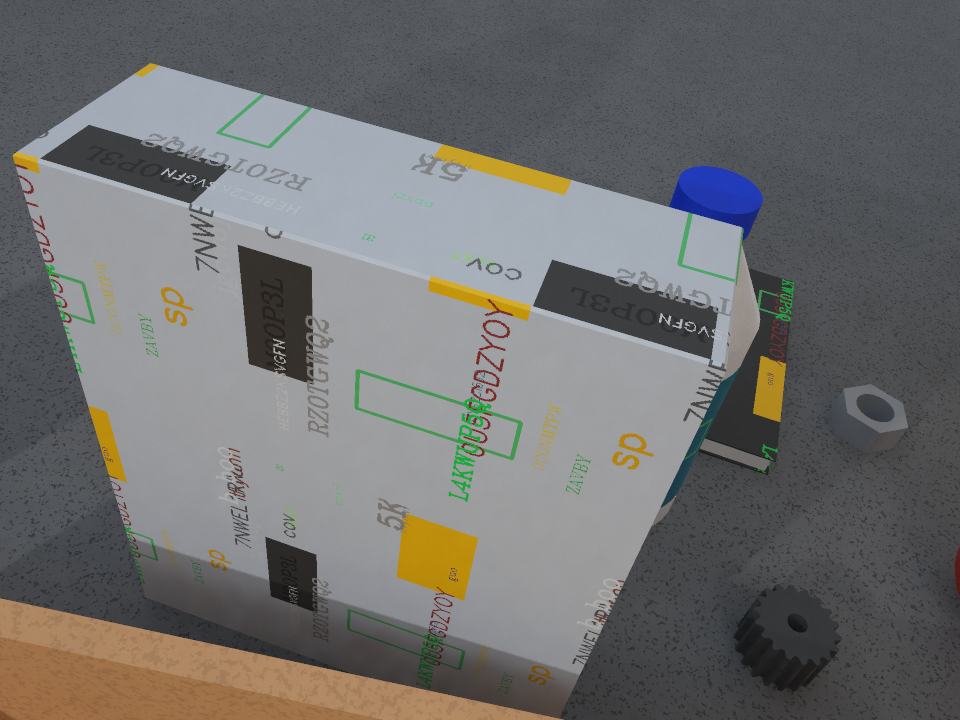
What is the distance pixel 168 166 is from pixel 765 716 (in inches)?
11.64

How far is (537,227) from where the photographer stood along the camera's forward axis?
19.3 cm

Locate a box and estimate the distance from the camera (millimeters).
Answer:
(375, 377), 201 millimeters

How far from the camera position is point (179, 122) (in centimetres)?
20.6

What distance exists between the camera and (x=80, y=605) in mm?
321

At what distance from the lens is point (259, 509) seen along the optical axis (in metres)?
0.257

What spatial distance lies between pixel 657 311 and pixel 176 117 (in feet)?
0.425

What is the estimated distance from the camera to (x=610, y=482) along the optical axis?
0.200 meters

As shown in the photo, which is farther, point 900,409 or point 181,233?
point 900,409

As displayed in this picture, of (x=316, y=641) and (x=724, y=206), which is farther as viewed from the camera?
(x=316, y=641)

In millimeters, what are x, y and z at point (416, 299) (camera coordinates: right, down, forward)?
(-14, -13, 180)

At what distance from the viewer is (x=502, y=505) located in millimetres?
219

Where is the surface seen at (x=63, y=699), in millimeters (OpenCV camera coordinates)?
(-132, 108, 260)

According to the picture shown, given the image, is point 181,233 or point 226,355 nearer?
point 181,233

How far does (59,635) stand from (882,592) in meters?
0.336

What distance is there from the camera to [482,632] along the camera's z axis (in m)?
0.265

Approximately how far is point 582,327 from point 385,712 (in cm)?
13.3

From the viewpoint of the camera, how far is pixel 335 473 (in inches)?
9.13
